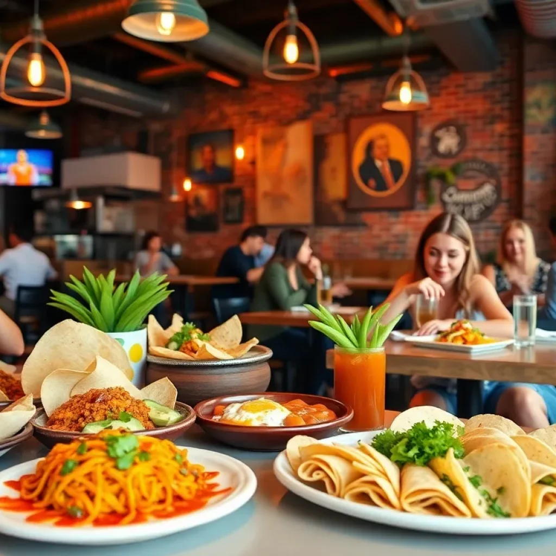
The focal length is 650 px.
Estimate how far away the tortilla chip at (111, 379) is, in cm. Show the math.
Edges: (70, 393), (143, 396)
True span ≈ 12.0 cm
Apparent span = √((143 - 70)² + (396 - 393)²) = 73 px
Depth = focal length × true span / apparent span = 650 × 12.0 / 73 = 106.8 cm
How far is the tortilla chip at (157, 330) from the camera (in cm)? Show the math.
Edges: (151, 314), (151, 347)
True span ≈ 7.8 cm
Apparent span = 347 - 314 = 33 px
Depth = focal length × true span / apparent span = 650 × 7.8 / 33 = 153.6 cm
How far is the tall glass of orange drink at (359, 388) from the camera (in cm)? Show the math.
Edges: (359, 350), (359, 431)
True span ≈ 14.6 cm
Apparent span = 431 - 350 = 81 px
Depth = focal length × true span / apparent span = 650 × 14.6 / 81 = 117.2 cm
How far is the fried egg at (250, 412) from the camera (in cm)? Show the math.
Edges: (223, 411), (290, 413)
True span ≈ 11.1 cm
Apparent span = √((290 - 223)² + (413 - 411)²) = 67 px
Depth = focal length × true span / apparent span = 650 × 11.1 / 67 = 107.7 cm
